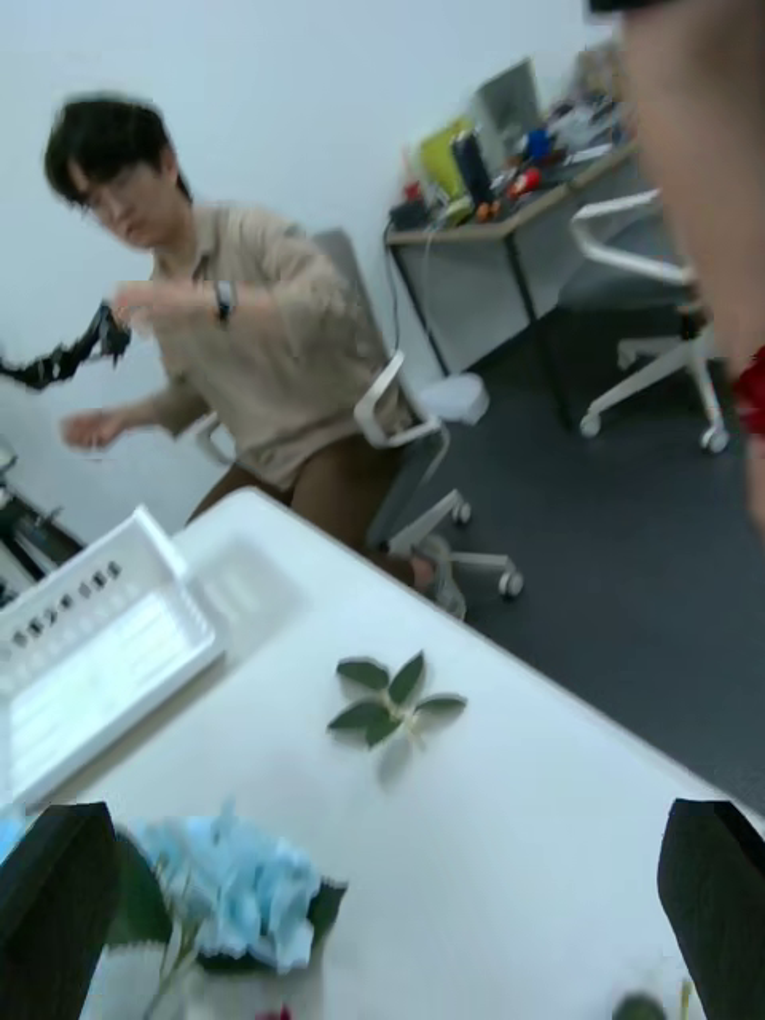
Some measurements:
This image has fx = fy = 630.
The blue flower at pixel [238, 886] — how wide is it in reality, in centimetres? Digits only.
9.2
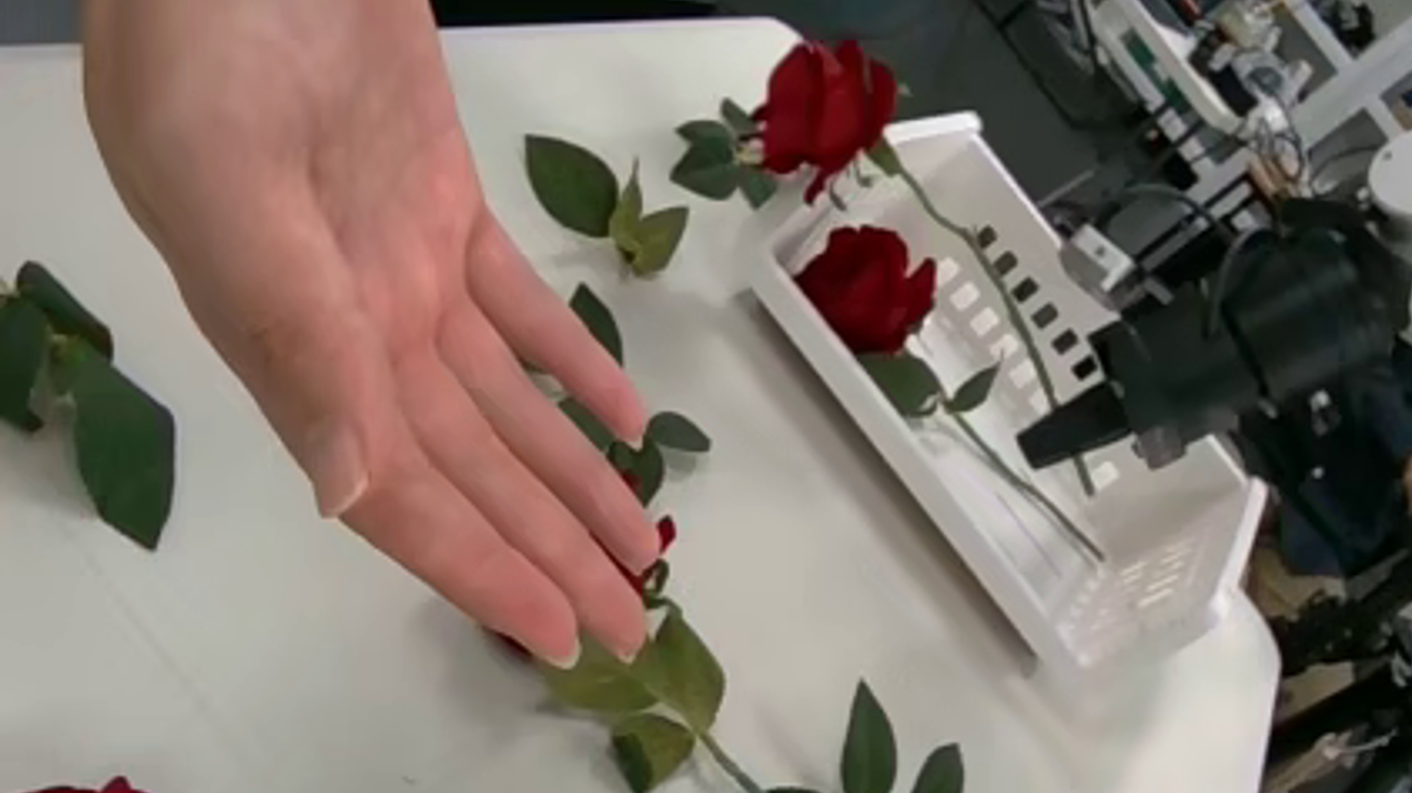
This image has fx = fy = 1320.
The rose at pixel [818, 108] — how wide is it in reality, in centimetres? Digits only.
6.7
